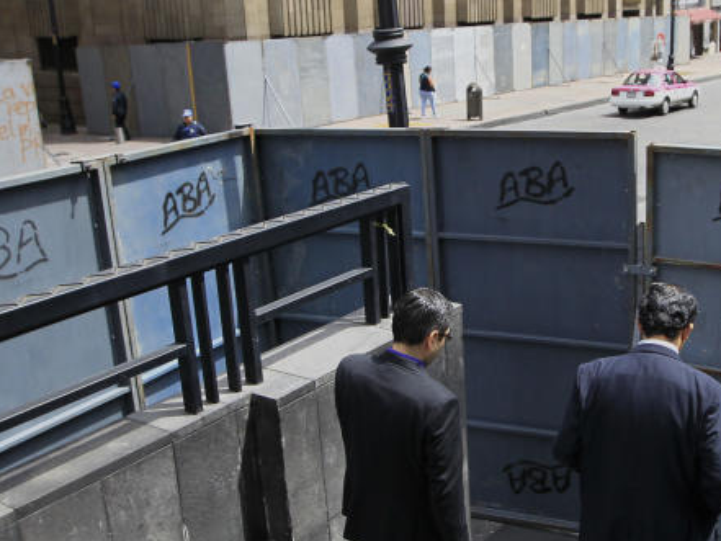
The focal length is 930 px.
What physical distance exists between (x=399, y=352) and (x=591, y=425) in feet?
2.64

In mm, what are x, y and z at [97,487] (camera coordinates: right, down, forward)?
(-883, 745, 3431)

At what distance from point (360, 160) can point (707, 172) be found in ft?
9.02

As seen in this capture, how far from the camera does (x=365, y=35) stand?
2912 centimetres

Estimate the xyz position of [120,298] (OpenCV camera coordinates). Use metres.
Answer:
(-0.81, 0.09, 3.43)

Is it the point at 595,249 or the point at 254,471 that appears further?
the point at 595,249

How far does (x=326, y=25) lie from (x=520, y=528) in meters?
23.0

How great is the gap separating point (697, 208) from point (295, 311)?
11.9ft

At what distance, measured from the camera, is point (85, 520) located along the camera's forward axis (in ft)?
11.2

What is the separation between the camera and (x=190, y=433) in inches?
148

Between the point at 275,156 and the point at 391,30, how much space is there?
6.00 feet

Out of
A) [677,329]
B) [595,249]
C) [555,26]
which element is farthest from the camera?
[555,26]

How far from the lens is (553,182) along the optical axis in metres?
6.61

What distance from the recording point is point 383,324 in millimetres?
4759

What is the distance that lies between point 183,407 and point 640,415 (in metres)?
1.79

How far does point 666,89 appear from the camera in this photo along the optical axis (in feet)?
93.5

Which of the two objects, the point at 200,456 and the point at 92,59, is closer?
the point at 200,456

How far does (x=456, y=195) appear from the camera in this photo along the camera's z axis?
706 centimetres

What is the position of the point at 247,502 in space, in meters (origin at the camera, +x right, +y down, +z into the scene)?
(-0.45, 0.97, 4.04)

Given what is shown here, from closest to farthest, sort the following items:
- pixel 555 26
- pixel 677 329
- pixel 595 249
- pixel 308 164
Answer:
1. pixel 677 329
2. pixel 595 249
3. pixel 308 164
4. pixel 555 26

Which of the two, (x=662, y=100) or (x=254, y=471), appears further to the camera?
(x=662, y=100)

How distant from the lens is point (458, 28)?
1279 inches

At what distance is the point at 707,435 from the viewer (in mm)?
3329
